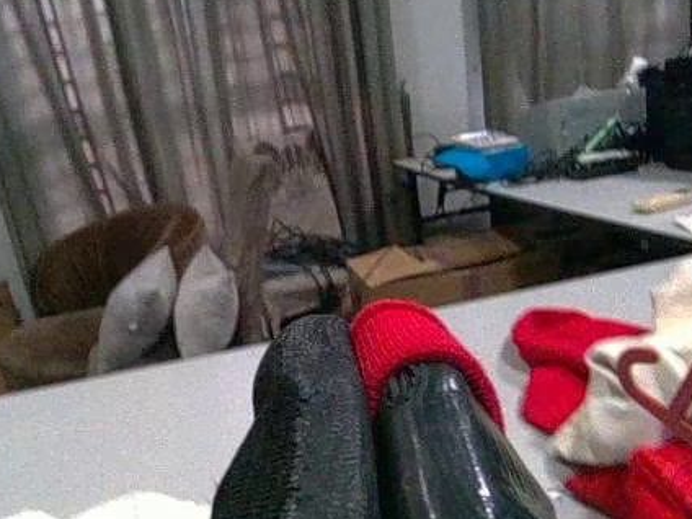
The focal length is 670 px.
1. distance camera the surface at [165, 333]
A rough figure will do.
1457mm
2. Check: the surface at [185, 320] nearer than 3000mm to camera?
yes
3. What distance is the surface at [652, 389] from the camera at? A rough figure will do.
393mm
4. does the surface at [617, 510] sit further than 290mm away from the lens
yes
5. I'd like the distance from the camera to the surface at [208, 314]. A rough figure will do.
1406mm
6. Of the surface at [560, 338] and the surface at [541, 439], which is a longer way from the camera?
the surface at [560, 338]
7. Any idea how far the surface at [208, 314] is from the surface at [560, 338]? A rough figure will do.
931mm
